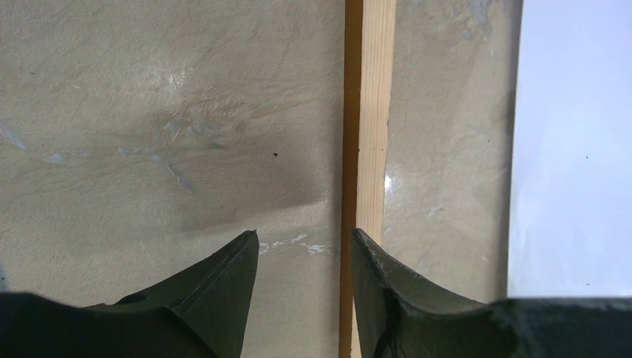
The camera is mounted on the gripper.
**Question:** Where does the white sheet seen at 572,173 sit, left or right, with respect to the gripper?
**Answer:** right

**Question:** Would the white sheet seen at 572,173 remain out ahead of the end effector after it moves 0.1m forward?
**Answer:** no

